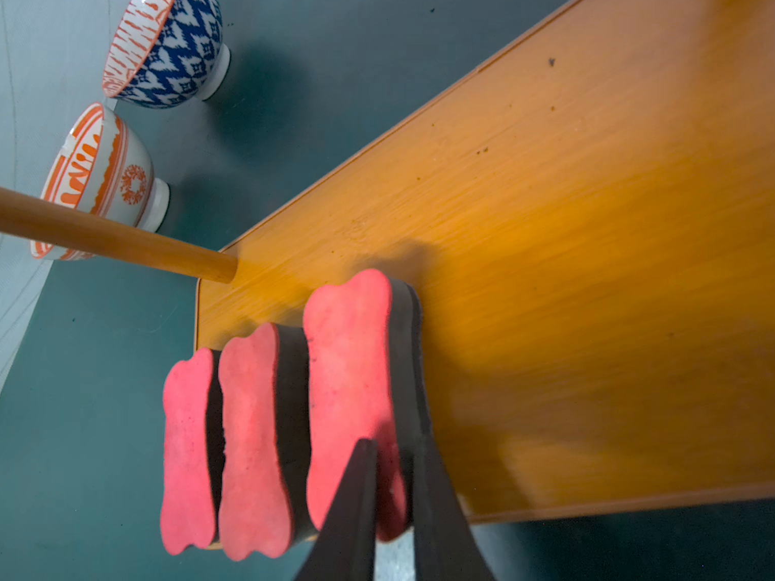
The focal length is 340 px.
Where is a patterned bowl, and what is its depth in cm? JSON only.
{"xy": [103, 182], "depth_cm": 22.2}
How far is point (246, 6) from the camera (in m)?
0.30
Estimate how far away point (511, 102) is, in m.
0.12
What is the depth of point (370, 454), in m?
0.08
